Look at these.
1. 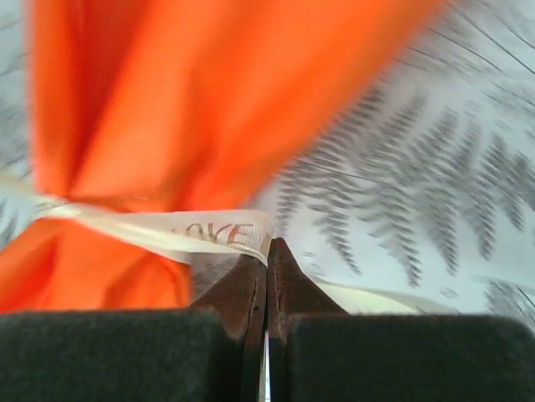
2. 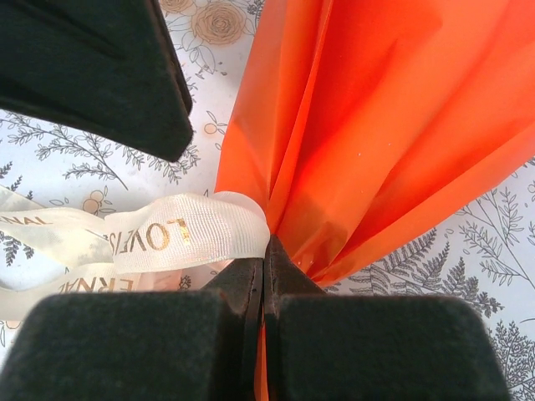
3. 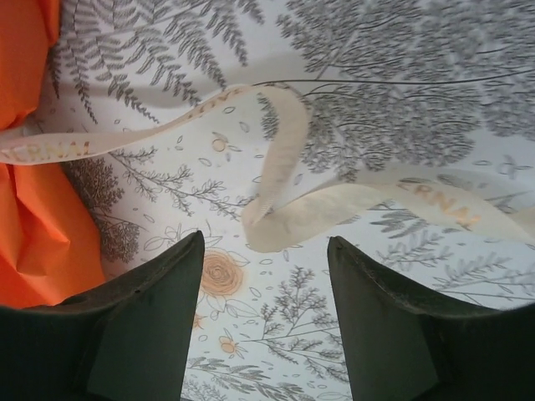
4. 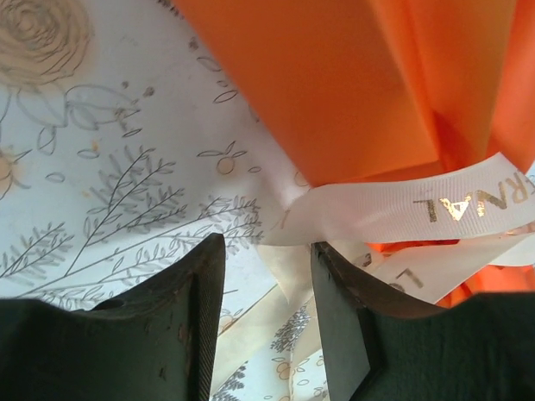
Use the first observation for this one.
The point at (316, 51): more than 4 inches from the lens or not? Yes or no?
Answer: Yes.
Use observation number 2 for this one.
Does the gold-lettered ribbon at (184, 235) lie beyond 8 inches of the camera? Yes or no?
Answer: No.
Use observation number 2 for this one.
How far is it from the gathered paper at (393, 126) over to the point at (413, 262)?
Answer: 4.3 inches.
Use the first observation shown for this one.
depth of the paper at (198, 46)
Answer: 7.3 inches.
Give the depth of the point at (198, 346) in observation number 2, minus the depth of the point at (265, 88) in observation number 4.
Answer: -2.7 inches.
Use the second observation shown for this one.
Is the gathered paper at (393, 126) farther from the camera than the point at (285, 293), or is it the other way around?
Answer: The gathered paper at (393, 126).
